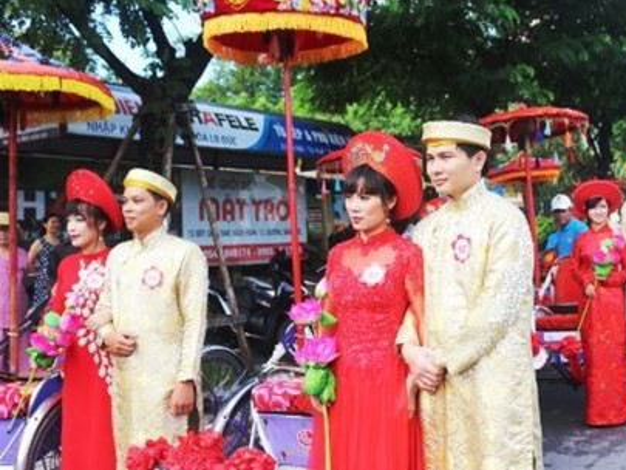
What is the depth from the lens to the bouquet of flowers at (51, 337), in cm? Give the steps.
Opposite edges: (73, 314), (34, 367)
Real size parallel to the image plane ≈ 32.3 cm
Size in pixels = √((73 − 34)² + (367 − 314)²) = 66 px
Focal length ≈ 870 px
Depth = focal length × real size / size in pixels = 870 × 32.3 / 66 = 425.8 cm
